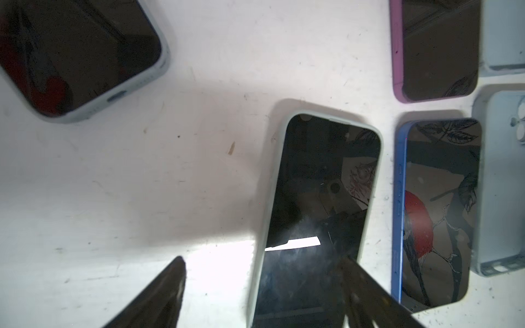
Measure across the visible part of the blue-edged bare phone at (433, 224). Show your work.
Real size ≈ 14.4 cm
Edge pixels: (430, 307), (439, 120)
Apparent size = √((439 - 430)² + (307 - 120)²) = 187 px
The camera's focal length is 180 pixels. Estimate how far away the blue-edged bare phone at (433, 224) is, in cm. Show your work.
Distance = focal length · real size / apparent size = 180 · 14.4 / 187 = 13.9 cm
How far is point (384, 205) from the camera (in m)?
0.14
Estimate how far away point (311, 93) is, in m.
0.13
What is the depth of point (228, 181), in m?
0.12
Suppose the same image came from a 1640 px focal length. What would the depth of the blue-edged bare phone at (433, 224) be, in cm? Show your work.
Distance = focal length · real size / apparent size = 1640 · 14.4 / 187 = 126.3 cm
